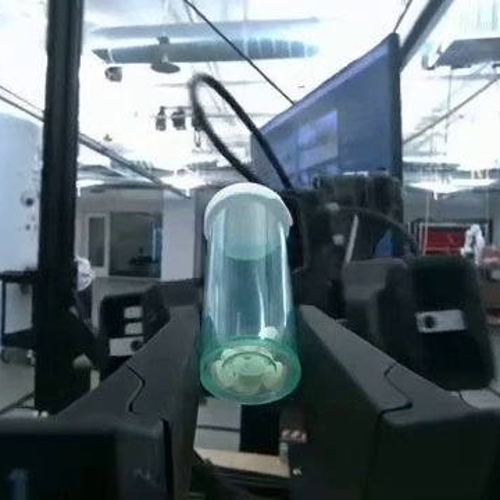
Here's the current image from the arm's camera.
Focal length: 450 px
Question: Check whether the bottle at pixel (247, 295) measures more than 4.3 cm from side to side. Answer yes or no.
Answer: no

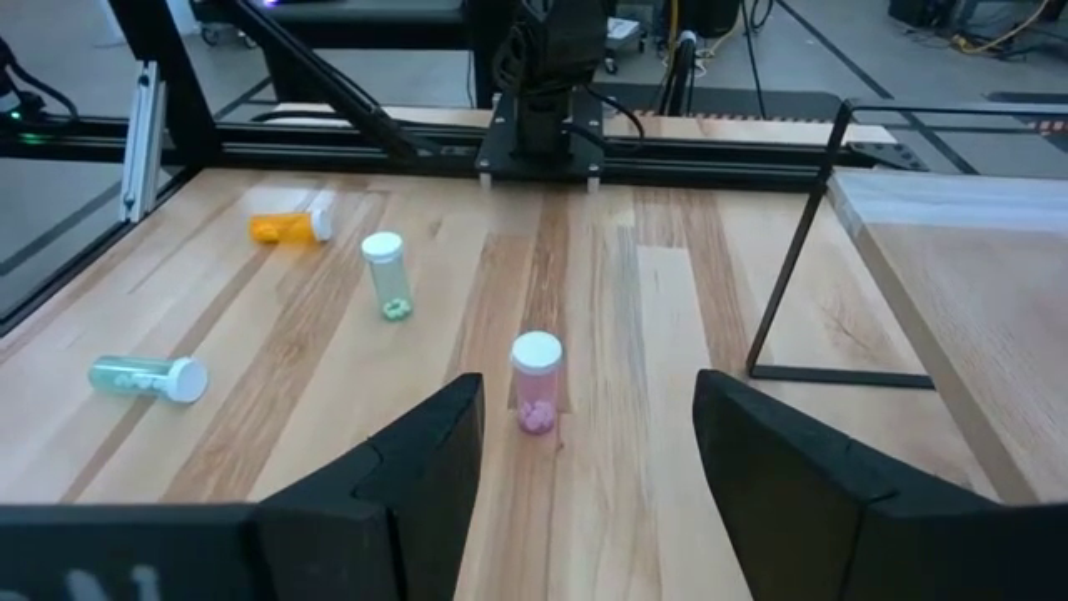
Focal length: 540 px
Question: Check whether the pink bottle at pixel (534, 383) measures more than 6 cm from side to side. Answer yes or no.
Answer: no

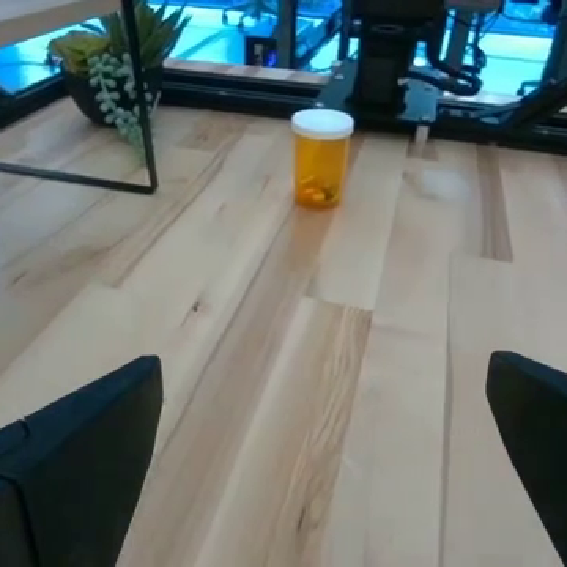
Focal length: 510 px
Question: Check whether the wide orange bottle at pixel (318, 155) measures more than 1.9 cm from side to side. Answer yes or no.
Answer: yes

